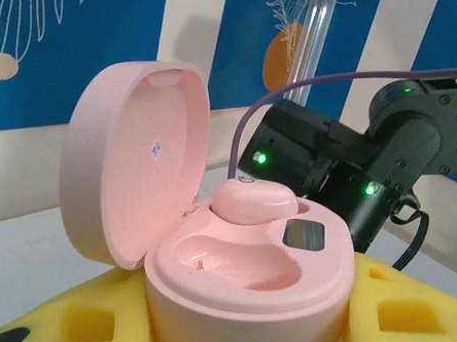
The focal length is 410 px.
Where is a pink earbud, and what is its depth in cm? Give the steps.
Position in the image: (243, 201)
Edges: (212, 201), (297, 201)
Span in pixels = 297 - 212 = 85 px
Physical span ~ 2.0 cm
Distance = focal length * physical span / span in pixels = 410 * 2.0 / 85 = 9.6 cm
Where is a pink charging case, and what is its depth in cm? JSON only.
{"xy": [250, 266], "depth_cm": 7.7}
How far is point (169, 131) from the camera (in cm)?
9.7
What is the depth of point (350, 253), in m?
0.078
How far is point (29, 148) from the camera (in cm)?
57.2
